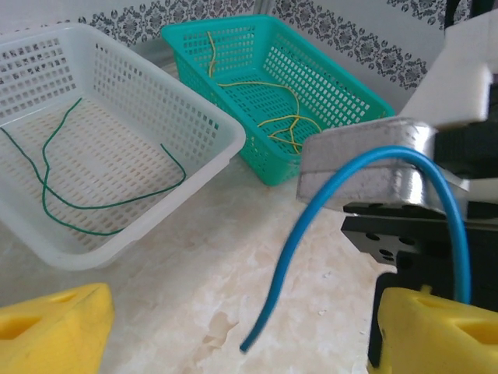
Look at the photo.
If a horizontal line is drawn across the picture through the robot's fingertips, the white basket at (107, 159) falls above it.
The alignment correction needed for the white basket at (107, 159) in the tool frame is 201 mm left and 83 mm down.
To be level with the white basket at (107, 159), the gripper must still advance 346 mm.
